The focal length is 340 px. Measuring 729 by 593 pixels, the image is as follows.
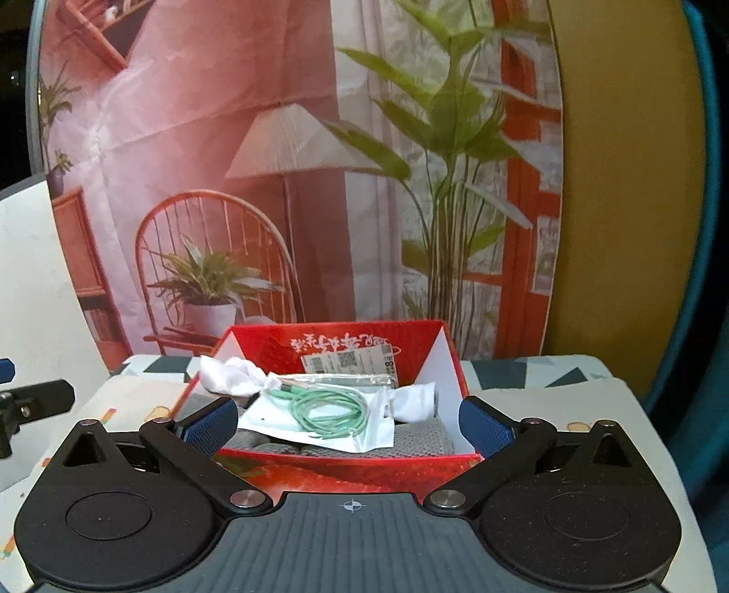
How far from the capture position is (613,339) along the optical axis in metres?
0.553

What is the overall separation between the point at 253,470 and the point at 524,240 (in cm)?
56.2

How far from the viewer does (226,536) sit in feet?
0.150

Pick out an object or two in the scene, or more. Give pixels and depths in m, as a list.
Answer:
- red box [346, 472]: 0.252 m

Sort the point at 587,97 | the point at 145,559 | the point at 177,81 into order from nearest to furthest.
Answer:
the point at 145,559 → the point at 587,97 → the point at 177,81

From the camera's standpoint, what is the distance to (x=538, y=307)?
59.7 cm

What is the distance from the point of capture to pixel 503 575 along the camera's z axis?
0.036 meters

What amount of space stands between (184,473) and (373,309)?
2.040 feet

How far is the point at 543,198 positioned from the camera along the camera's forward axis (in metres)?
0.506

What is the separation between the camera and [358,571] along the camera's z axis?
0.131 feet

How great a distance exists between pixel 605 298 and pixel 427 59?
551mm

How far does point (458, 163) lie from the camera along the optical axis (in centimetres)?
51.3

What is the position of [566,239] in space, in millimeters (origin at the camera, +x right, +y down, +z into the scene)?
(402, -143, 523)

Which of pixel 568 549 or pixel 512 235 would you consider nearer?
pixel 568 549

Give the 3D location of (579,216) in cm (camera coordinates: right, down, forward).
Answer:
(42.0, -18.2, 49.5)

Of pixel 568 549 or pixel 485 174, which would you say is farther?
pixel 485 174

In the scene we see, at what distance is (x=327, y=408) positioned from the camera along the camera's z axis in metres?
0.373

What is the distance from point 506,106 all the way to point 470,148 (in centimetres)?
10.6
